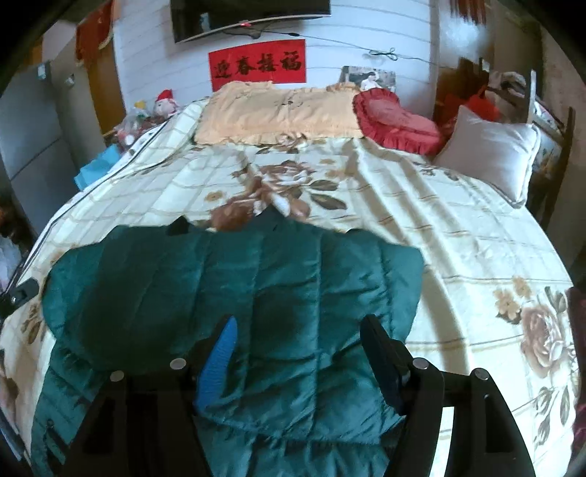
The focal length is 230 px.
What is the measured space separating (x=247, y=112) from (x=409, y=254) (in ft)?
2.714

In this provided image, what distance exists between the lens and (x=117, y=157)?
0.701 m

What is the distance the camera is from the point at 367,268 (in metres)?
0.182

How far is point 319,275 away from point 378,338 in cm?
9.4

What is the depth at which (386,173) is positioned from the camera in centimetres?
42.5

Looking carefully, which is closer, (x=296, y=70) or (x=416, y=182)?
(x=416, y=182)

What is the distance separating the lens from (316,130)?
2.303 feet

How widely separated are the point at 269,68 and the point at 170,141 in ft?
1.891

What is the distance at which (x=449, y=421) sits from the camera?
0.135m

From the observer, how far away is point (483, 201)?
0.370m

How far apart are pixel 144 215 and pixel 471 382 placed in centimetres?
49.5

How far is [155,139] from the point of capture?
719 millimetres

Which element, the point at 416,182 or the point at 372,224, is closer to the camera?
the point at 372,224

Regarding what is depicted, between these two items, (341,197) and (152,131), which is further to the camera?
(152,131)

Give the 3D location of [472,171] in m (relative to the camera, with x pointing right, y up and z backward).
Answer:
(0.539, 0.270, -0.490)

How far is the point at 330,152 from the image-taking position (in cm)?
64.8

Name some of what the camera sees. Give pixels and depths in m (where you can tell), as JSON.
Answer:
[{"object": "TV", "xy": [249, 14]}, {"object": "bed", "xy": [457, 228], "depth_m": 0.306}, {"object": "white pillow", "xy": [491, 154]}, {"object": "red heart cushion", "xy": [397, 122], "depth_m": 0.633}, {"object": "peach pillow", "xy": [278, 109], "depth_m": 0.711}, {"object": "red banner", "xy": [258, 66]}]

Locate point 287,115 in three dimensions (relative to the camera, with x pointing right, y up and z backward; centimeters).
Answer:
(-2.8, 53.1, -70.4)
